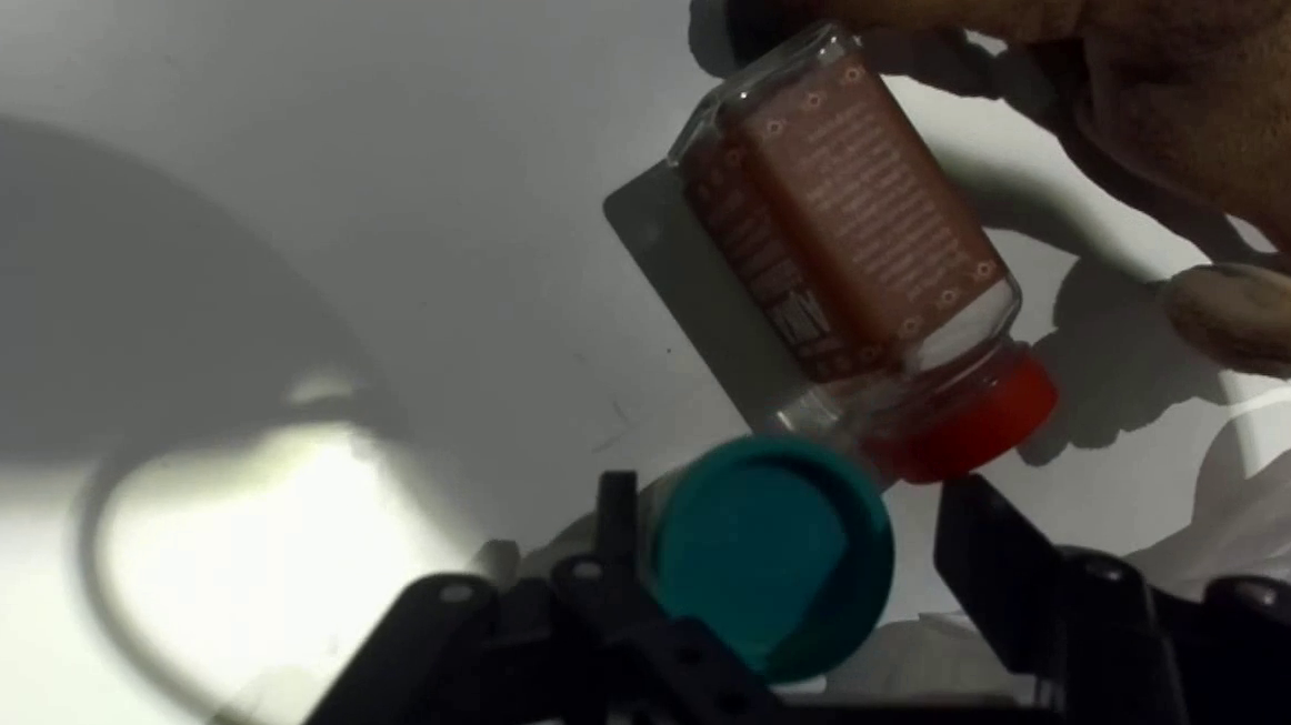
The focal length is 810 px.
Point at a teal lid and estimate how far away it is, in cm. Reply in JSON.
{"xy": [768, 554], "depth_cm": 16.7}
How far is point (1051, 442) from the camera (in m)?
0.244
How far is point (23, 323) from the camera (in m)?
0.190
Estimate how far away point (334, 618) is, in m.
0.201
